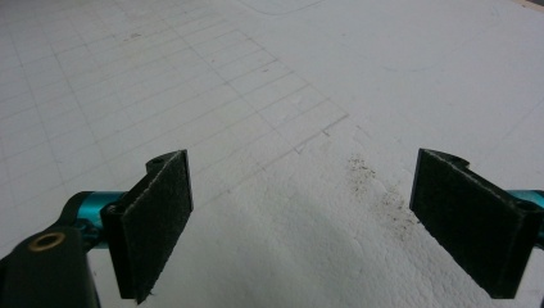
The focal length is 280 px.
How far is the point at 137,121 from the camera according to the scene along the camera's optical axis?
7.25 inches

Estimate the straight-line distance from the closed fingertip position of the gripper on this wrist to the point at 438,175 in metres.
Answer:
0.05

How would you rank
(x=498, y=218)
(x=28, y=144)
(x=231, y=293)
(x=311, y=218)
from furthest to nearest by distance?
(x=28, y=144) → (x=311, y=218) → (x=231, y=293) → (x=498, y=218)

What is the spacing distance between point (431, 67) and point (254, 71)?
0.14m

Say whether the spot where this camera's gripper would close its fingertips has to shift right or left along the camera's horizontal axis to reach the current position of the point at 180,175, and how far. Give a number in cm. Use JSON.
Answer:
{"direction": "left", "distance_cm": 4.0}

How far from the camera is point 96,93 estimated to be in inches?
7.91

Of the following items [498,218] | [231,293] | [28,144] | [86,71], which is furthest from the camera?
[86,71]

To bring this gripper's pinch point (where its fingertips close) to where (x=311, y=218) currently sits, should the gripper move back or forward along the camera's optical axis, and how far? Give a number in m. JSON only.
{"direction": "forward", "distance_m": 0.031}

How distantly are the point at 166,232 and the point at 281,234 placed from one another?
7.0cm

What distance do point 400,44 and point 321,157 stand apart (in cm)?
14.7

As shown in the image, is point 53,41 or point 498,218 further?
point 53,41

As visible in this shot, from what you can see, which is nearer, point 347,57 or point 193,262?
point 193,262

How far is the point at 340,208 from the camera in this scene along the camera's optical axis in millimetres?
147

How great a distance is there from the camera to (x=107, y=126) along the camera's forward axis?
18.1cm

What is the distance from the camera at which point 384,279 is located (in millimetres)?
125

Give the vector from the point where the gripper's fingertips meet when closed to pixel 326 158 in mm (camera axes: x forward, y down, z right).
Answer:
(54, -4, 24)

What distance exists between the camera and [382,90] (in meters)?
0.20

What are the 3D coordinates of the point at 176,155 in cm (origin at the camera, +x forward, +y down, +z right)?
(9.2, 0.1, -3.1)

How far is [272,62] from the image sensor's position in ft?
0.73

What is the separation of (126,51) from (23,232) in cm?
15.6

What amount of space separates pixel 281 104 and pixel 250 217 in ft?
0.28

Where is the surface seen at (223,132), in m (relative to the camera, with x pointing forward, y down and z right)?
(0.178, -0.013, -0.030)

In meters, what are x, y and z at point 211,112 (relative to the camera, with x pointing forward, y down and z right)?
(0.189, -0.028, -0.041)

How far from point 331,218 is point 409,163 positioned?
0.06 metres

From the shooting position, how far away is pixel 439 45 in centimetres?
24.0

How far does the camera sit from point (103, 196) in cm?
7.1
